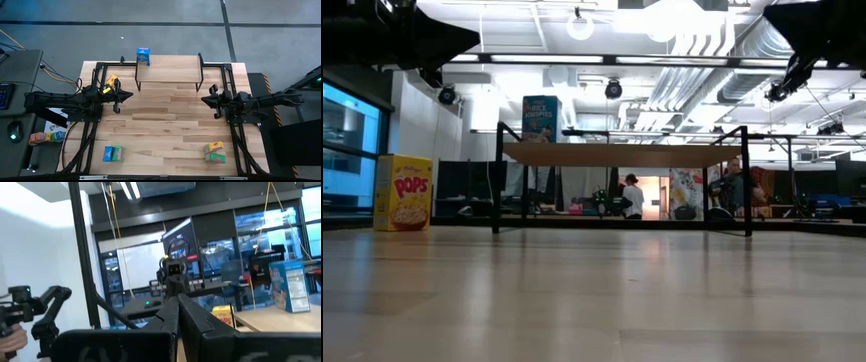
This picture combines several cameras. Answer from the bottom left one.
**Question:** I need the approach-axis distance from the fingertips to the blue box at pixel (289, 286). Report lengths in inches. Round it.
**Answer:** The blue box at pixel (289, 286) is 10 inches ahead.

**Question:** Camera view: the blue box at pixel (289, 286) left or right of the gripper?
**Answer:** Right, I think.

